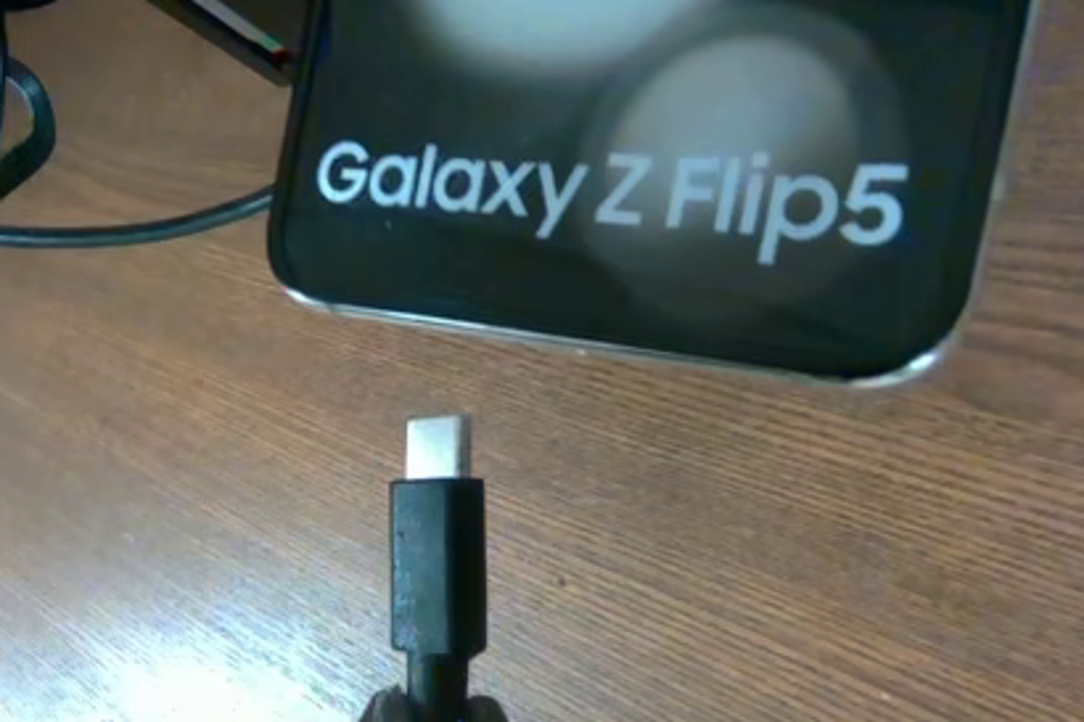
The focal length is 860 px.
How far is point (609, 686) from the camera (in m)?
0.216
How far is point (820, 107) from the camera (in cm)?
7.7
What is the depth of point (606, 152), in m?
0.084
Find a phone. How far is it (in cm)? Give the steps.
Position in the image: (643, 149)
Edge pixels: (301, 78), (998, 172)
Size in the image = √((998 - 301)² + (172 - 78)²) = 703 px
Physical size ≈ 7.1 cm
Depth = focal length · physical size / size in the image = 860 · 7.1 / 703 = 8.7 cm
